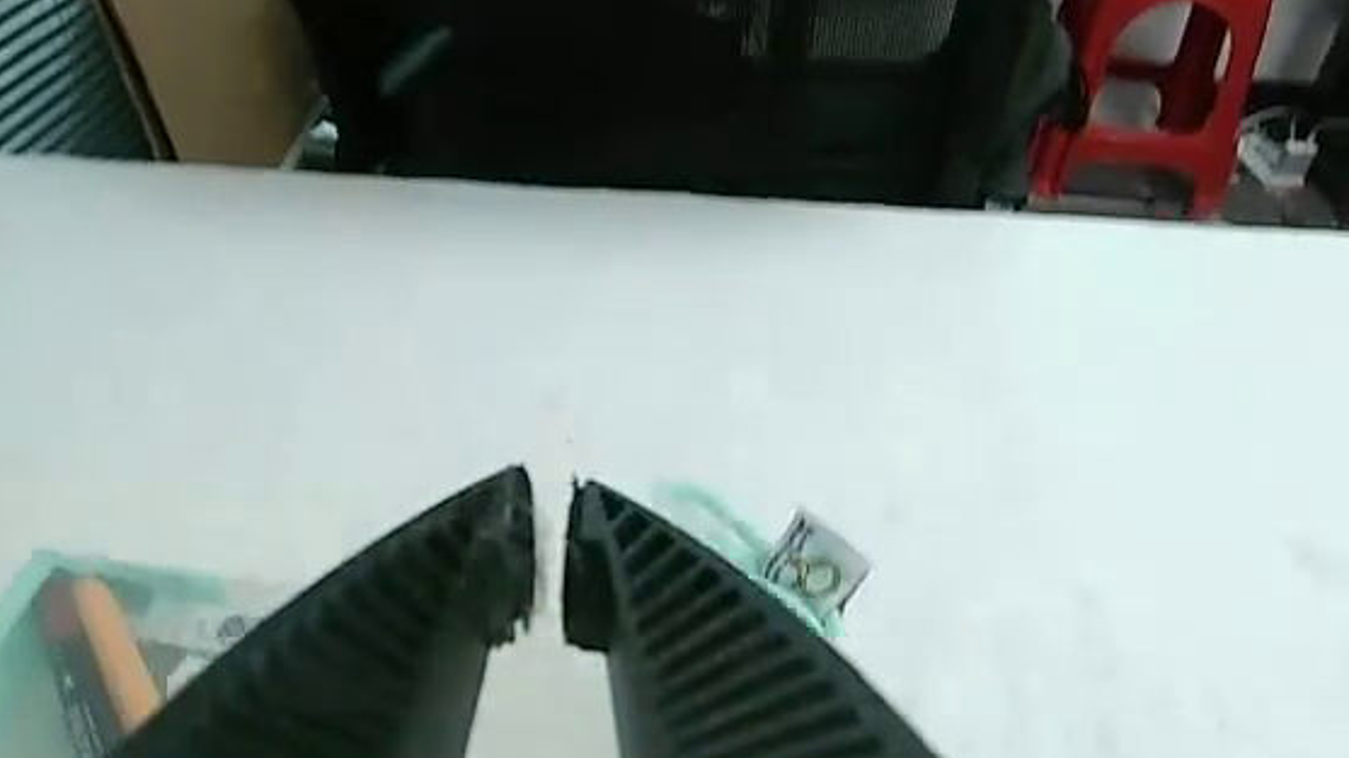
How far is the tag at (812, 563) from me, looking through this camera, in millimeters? The tag at (812, 563) has a depth from the camera of 353 millimeters.
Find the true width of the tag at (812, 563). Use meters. The breadth of the tag at (812, 563) is about 0.029 meters.
